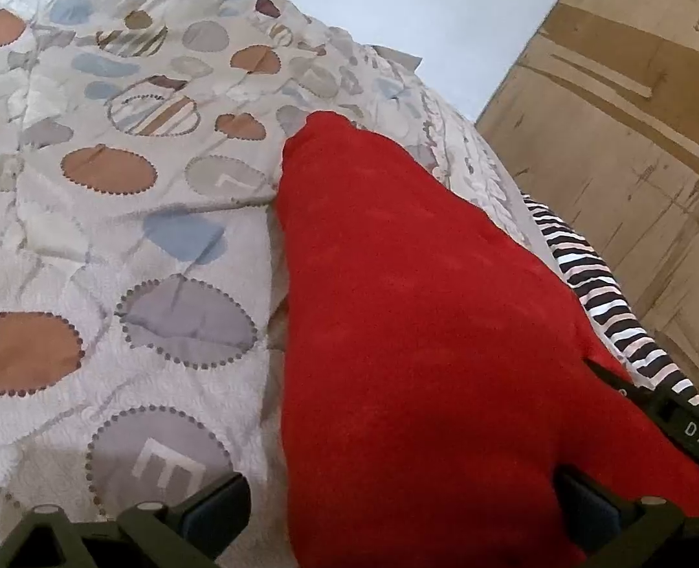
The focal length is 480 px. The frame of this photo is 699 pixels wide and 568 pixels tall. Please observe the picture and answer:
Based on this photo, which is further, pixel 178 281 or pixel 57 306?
pixel 178 281

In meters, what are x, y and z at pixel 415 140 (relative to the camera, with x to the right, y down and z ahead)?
(0.083, -0.192, 0.615)

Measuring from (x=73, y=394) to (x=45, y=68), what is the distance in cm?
36.2

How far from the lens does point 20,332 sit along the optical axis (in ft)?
0.553

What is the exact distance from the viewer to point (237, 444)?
0.603 ft

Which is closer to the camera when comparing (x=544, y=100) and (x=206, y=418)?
(x=206, y=418)

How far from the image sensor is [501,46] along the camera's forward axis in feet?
4.820

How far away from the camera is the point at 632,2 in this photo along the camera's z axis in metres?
1.052

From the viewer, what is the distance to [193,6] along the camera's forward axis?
0.525 meters

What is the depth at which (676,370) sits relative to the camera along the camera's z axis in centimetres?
52.5

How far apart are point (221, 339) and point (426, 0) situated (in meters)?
1.494

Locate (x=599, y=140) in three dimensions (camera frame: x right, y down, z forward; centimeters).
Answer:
(62.2, -39.1, 108.4)

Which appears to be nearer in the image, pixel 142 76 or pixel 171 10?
pixel 142 76

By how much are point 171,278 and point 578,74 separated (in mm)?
1372

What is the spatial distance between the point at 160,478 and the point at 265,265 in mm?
147

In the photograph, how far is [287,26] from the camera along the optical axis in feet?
2.024

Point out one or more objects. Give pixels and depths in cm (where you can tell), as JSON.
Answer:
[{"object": "patterned bedspread", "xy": [70, 276], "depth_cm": 20.2}, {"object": "small red fleece garment", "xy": [425, 353]}]

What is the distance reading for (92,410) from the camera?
0.533 ft
